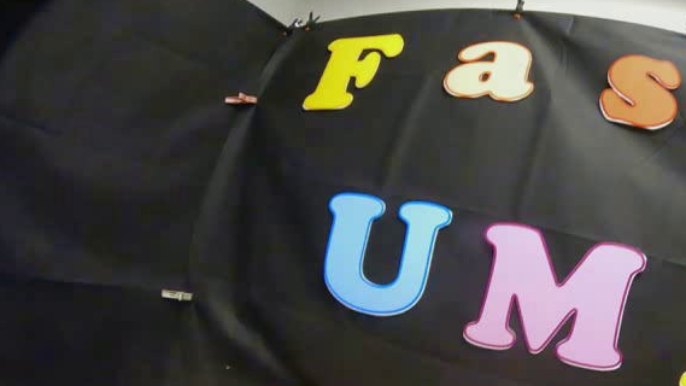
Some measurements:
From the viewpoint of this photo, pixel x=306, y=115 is 47 inches away.
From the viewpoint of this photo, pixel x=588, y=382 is 22 inches away.
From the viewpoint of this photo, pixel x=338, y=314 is 36 inches away.
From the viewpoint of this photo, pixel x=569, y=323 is 25 inches away.
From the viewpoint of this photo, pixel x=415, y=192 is 36 inches away.
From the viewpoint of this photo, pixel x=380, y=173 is 38 inches away.
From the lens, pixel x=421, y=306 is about 32 inches away.
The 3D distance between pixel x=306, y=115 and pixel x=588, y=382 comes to 43 inches.
